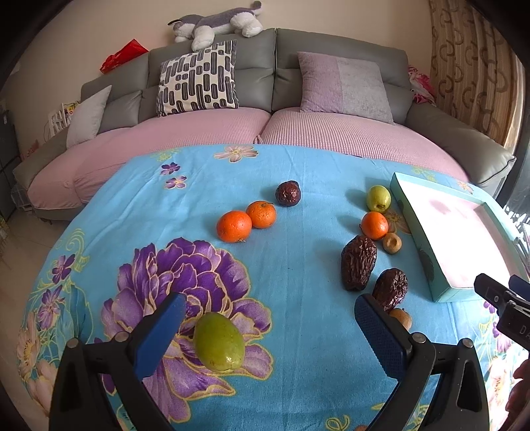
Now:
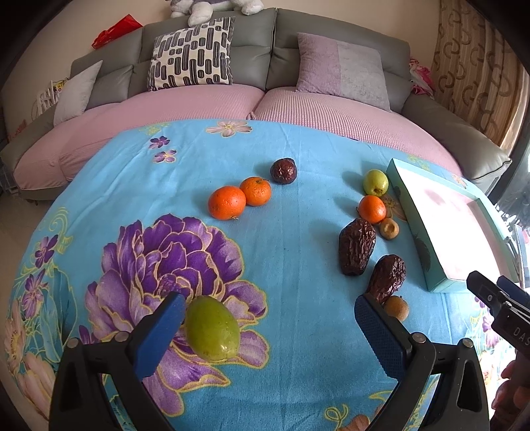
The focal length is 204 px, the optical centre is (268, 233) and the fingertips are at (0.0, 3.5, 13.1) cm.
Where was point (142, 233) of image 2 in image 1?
[155, 255]
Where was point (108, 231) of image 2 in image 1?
[123, 252]
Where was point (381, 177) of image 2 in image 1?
[383, 193]
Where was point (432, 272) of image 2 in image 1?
[436, 282]
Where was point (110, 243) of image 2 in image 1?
[125, 264]
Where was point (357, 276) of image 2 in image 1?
[360, 291]
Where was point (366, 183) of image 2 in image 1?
[369, 200]
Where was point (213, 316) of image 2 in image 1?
[220, 329]
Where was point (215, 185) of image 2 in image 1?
[223, 209]
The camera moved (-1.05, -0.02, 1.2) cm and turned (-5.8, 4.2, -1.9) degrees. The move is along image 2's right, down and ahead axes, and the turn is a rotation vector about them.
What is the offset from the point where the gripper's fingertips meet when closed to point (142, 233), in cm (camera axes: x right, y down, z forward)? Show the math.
Match in image 1: (155, 255)
Lens distortion: too large to triangulate
Estimated depth ≈ 18.5 cm
Right of the camera ≈ -13.3 cm
Down from the camera ≈ 0.0 cm
From the fingertips = (right, down, depth) - fingertips = (-13.3, 0.0, 18.5) - (0.0, 3.5, 13.1) = (-13.3, -3.5, 5.4) cm
Between the fingers? no
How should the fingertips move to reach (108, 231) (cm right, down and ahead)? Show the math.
Match in image 1: (123, 252)
Lens distortion: too large to triangulate
Estimated depth ≈ 17.9 cm
Right of the camera ≈ -18.3 cm
Down from the camera ≈ -0.3 cm
From the fingertips = (right, down, depth) - fingertips = (-18.3, -0.3, 17.9) - (0.0, 3.5, 13.1) = (-18.3, -3.8, 4.8) cm
Between the fingers? no
